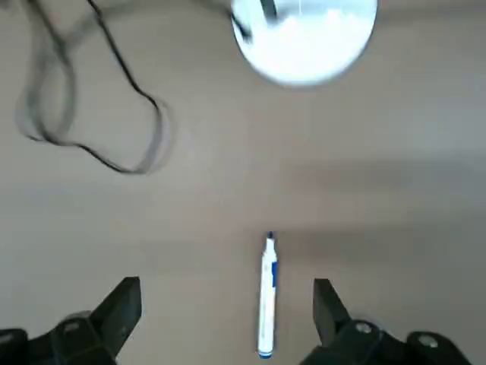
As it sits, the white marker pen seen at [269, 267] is 0.015 m tall.
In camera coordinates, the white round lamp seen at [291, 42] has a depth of 0.306 m.
